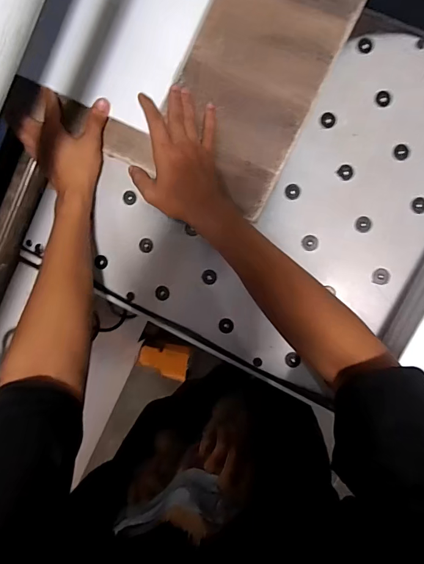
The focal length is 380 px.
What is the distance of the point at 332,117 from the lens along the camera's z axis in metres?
0.48

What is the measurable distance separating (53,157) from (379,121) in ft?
1.38

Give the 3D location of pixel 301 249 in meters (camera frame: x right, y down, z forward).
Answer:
(0.119, -0.043, 0.497)

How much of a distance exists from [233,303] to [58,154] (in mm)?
300

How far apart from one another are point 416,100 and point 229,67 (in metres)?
0.24

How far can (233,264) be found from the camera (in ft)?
1.45

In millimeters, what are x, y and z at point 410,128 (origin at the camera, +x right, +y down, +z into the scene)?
(248, -191, 464)

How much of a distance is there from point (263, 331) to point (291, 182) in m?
0.20

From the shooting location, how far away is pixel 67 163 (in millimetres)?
487

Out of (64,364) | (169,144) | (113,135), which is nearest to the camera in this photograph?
(64,364)

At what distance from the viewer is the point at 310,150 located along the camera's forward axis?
1.596ft

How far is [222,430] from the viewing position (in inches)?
14.57

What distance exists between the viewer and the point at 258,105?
495mm

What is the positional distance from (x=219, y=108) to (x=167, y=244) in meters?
0.19

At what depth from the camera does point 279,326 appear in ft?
1.35

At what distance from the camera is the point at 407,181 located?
0.47 metres

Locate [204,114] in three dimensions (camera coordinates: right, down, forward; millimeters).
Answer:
(-9, -220, 496)

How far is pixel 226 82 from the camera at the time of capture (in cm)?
49.6

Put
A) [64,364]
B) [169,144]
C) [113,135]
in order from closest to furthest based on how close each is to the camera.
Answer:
[64,364] < [169,144] < [113,135]

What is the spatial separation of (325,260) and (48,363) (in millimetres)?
352

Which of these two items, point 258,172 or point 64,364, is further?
point 258,172

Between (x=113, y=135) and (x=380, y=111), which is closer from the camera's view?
(x=380, y=111)
